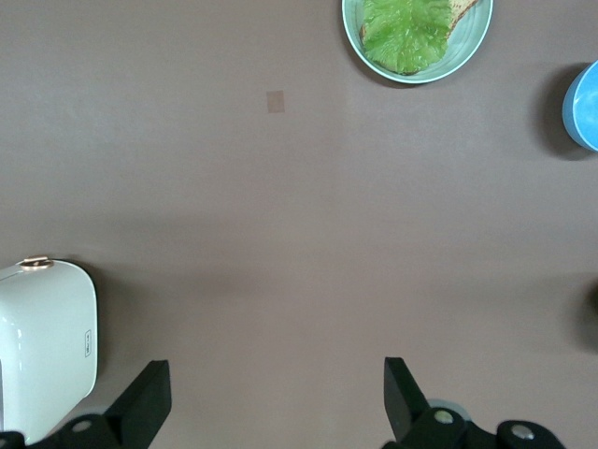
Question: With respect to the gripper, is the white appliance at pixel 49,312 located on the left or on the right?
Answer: Left.

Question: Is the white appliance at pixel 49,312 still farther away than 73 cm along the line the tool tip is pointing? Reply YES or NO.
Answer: NO.

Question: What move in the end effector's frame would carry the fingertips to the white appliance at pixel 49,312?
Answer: 31.6 cm to the left / 7.2 cm down / 29.3 cm forward.

